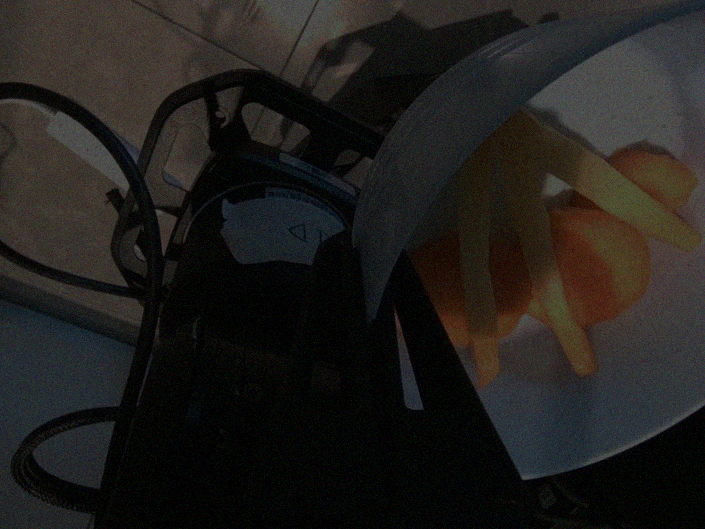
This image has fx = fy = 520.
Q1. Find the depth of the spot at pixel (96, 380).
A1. about 96.9 cm

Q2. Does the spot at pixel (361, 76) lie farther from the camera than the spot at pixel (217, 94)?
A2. yes

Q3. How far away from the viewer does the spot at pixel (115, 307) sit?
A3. about 104.7 cm

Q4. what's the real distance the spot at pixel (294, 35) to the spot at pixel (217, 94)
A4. about 51.6 cm

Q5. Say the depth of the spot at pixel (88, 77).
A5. about 74.1 cm

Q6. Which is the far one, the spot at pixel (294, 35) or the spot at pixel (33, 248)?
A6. the spot at pixel (33, 248)

